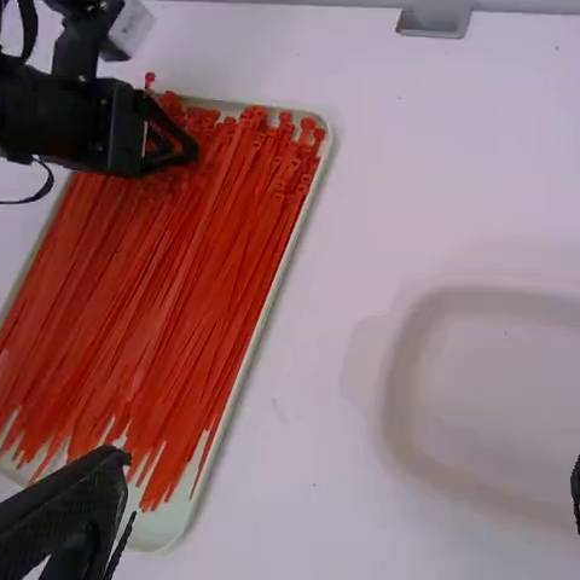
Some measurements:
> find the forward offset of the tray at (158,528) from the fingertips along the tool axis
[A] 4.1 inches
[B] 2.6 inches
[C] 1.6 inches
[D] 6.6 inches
[D]
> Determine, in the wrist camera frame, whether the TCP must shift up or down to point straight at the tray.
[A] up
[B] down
[B]
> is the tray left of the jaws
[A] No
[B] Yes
[B]
